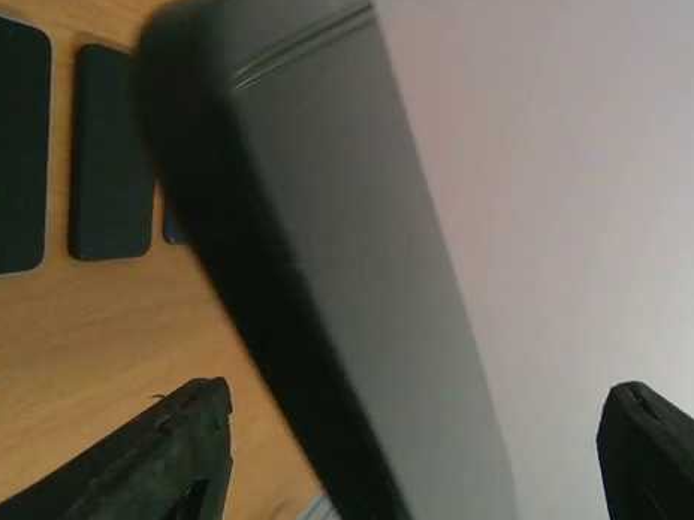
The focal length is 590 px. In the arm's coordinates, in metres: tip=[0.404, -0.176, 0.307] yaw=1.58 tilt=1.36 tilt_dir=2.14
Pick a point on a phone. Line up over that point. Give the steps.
Phone: pixel (271, 112)
Where the gripper would land: left of the image
Error right in the image ≈ -0.052 m (measured in the arm's xy plane; from this camera angle, the point appears right of the landing spot)
Error up in the image ≈ 0.036 m
Image right, in the arm's axes = (cos(yaw), sin(yaw)) = (cos(1.58), sin(1.58)) = (-0.009, 1.000)
Image up, in the arm's axes = (-sin(yaw), cos(yaw)) = (-1.000, -0.009)
Move = error right · image right + error up · image up = -0.052 · (-0.009, 1.000) + 0.036 · (-1.000, -0.009) = (-0.036, -0.052) m
Target = tip + move = (0.404, -0.176) + (-0.036, -0.052) = (0.368, -0.228) m
Length of the move = √((-0.036)² + (-0.052)²) = 0.063 m
Lined up before moving (within 0.02 m)? 0.063 ≥ 0.02, so no
